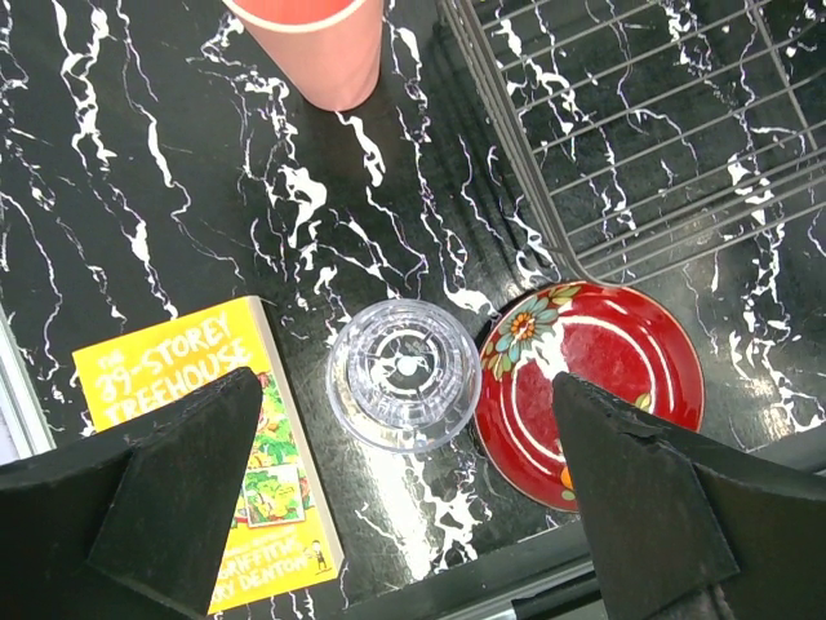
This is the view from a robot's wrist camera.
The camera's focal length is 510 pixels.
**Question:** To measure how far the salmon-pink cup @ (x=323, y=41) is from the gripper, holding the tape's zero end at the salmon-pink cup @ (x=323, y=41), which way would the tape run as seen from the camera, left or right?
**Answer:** right

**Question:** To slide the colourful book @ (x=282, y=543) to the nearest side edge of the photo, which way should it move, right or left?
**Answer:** left

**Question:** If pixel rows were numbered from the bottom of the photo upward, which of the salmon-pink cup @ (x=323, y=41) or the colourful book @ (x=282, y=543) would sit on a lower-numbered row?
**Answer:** the colourful book

